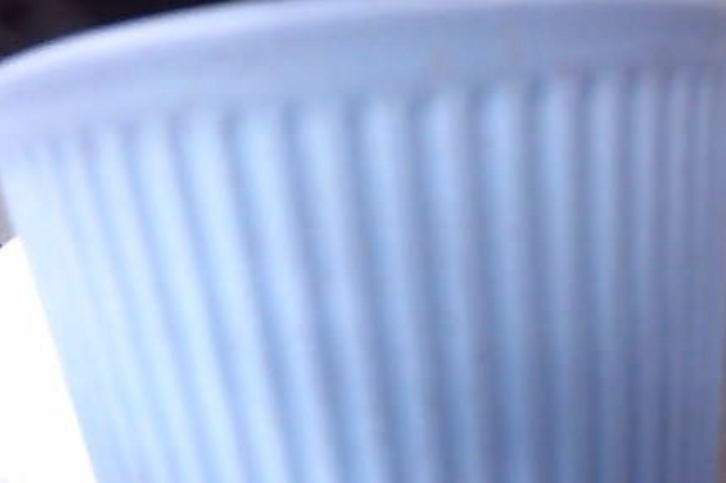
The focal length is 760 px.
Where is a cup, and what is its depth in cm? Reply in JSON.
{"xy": [380, 248], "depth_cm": 5.7}
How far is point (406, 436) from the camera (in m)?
0.06
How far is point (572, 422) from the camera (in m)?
0.06
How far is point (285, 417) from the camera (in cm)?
6.2
